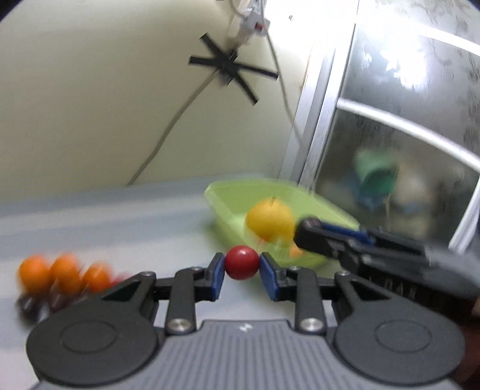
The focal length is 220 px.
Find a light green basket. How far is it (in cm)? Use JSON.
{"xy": [230, 198], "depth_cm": 34.0}
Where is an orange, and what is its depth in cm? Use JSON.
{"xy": [97, 279], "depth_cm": 15.8}
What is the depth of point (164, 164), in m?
0.435
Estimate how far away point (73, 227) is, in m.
0.240
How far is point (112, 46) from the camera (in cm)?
25.4
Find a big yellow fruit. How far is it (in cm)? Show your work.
Position in the image: (270, 218)
Endpoints: (260, 238), (286, 205)
Size in the image = √((286 − 260)² + (238 − 205)²) = 42 px
Actual size ≈ 5.4 cm
Depth = focal length × actual size ÷ size in the image = 220 × 5.4 ÷ 42 = 28.3 cm
